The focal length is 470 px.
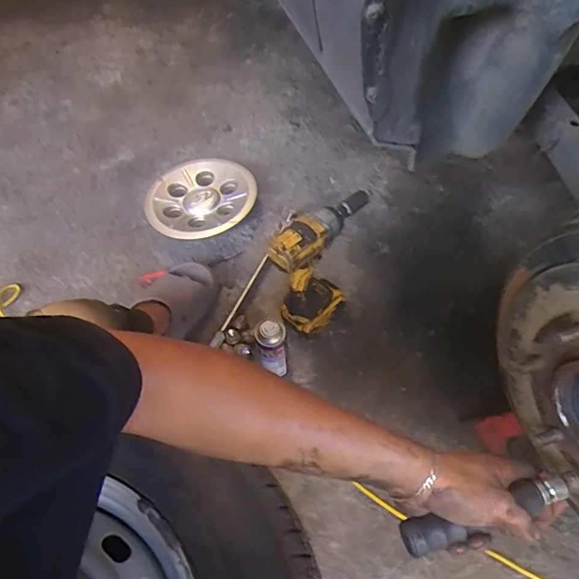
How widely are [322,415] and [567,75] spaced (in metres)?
1.348

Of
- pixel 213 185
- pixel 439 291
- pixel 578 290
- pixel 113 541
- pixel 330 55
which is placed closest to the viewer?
pixel 578 290

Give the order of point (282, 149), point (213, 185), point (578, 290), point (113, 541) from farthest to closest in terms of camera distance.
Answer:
point (282, 149) > point (213, 185) > point (113, 541) > point (578, 290)

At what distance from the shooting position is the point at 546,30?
0.561 m

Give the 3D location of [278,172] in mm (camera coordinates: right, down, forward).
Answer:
(-28, -302, 1210)

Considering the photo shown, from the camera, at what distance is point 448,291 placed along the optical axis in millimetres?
951

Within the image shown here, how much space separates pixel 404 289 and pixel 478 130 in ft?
1.150

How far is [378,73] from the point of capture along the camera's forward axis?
567 millimetres

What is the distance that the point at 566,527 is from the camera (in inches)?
27.50

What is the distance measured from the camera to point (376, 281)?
38.64 inches

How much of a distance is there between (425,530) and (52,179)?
1243 millimetres

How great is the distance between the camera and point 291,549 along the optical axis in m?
0.515

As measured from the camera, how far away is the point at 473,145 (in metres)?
0.738

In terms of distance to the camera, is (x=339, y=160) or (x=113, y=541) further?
(x=339, y=160)

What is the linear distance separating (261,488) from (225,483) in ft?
0.141

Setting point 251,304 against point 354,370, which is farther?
point 251,304

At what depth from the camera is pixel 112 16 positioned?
1.827 metres

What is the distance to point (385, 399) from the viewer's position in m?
0.820

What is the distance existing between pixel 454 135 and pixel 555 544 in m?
0.629

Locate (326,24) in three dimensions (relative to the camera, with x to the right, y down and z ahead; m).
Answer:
(0.053, -0.380, 0.679)

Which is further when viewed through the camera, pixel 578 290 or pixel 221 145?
pixel 221 145

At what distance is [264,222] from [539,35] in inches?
25.39

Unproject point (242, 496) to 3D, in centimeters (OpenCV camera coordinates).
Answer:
(-5.4, 23.7, 52.7)
